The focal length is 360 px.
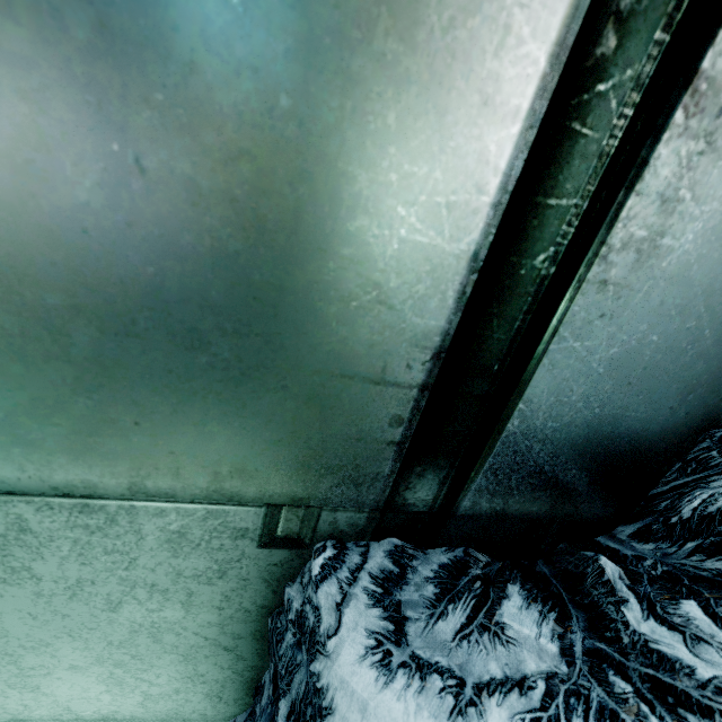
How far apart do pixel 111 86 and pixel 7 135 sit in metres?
0.16

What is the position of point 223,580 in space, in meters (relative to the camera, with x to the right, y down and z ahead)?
(-0.38, 0.61, 1.01)

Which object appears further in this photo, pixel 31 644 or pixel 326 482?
pixel 31 644

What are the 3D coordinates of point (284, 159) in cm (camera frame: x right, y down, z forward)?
(-12, -31, 56)

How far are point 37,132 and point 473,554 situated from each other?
53.4 inches

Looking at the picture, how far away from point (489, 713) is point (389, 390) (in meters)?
0.65

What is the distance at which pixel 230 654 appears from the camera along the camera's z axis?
3.89 feet

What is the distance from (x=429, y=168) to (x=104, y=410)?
75 centimetres

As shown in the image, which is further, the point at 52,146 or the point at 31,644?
the point at 31,644

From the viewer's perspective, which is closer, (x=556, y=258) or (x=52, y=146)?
(x=52, y=146)

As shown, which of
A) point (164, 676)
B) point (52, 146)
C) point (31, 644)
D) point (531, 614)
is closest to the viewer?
point (52, 146)

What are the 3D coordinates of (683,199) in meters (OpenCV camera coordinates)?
(0.62, -0.31, 0.70)

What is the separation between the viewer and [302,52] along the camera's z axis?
506mm

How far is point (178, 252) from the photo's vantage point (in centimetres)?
60

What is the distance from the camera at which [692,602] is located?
0.76 metres

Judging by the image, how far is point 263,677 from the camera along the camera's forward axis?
129 cm

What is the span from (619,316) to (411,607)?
34.7 inches

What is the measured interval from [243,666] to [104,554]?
2.30 ft

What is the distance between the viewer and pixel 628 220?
0.70 m

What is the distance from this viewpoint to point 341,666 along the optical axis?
816 millimetres

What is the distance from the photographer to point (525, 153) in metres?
0.62

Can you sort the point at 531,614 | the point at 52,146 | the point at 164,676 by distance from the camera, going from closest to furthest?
the point at 52,146 < the point at 531,614 < the point at 164,676

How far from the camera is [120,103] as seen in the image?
50cm
